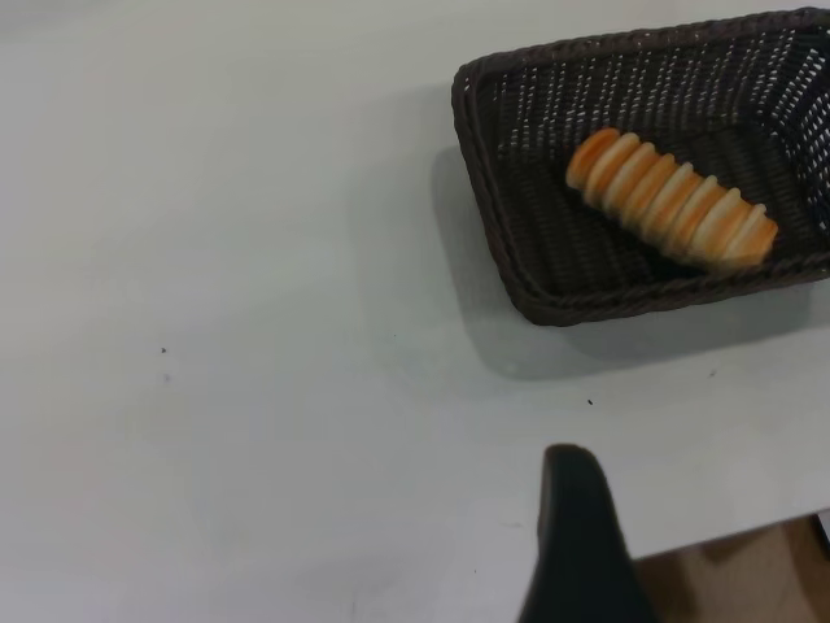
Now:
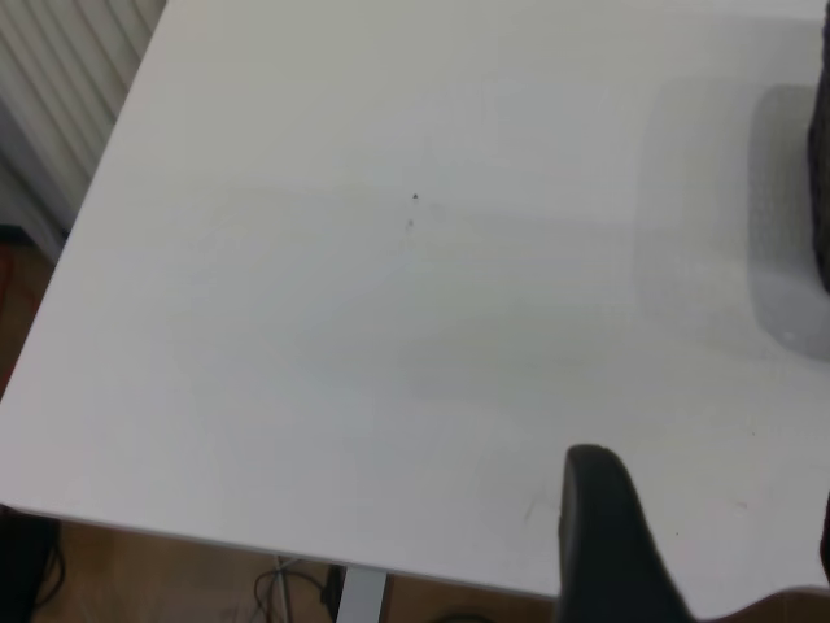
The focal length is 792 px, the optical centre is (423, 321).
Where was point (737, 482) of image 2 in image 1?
[507, 508]
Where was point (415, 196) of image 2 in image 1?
[160, 348]
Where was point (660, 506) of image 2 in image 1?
[455, 554]
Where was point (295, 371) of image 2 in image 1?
[97, 561]
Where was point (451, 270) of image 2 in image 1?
[217, 408]
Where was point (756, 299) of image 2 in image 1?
[478, 345]
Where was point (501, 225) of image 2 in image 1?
[248, 349]
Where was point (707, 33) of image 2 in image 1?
[371, 117]
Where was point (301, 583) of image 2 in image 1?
out of view
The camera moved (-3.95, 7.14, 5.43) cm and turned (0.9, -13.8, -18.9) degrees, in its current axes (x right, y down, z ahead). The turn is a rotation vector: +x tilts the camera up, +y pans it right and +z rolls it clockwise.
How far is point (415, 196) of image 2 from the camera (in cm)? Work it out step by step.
In image 1: (160, 348)
Lens distortion: small
Without the rotation = (160, 348) rotated by (-0.9, 13.8, 18.9) degrees = (360, 307)
Shift in y = 307 - 196 = 111 px
Pixels from centre = 307 - 321 = -14 px
Depth = (focal length * move down - pixels from centre * move ahead) / shift = (792 * 7.14 - (-14) * 5.43) / 111 = (5654.88 - (-76.02)) / 111 = 5730.9 / 111 = 51.6 cm
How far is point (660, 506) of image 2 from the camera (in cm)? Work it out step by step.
In image 1: (455, 554)
Lens distortion: small
Without the rotation = (455, 554) rotated by (-0.9, 13.8, 18.9) degrees = (565, 604)
Shift in y = 604 - 506 = 98 px
Pixels from centre = 604 - 321 = 283 px
Depth = (focal length * move down - pixels from centre * move ahead) / shift = (792 * 7.14 - 283 * 5.43) / 98 = (5654.88 - 1536.69) / 98 = 4118.19 / 98 = 42.0 cm
